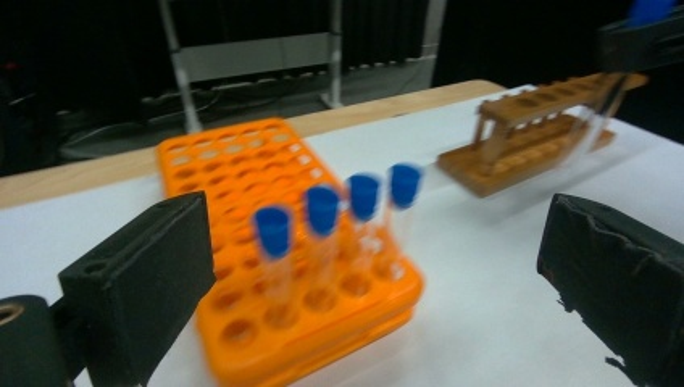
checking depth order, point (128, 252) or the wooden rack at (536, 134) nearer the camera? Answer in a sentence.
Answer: Looking at point (128, 252) and the wooden rack at (536, 134), the camera sits closer to point (128, 252).
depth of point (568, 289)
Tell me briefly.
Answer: The picture puts point (568, 289) at a depth of 8.1 centimeters.
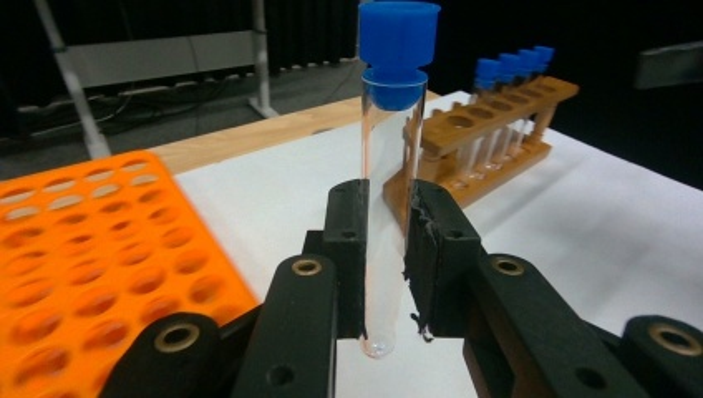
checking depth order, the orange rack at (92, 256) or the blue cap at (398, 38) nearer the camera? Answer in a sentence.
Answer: Looking at the orange rack at (92, 256) and the blue cap at (398, 38), the camera sits closer to the blue cap.
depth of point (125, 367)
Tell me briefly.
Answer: The picture puts point (125, 367) at a depth of 5.4 centimeters.
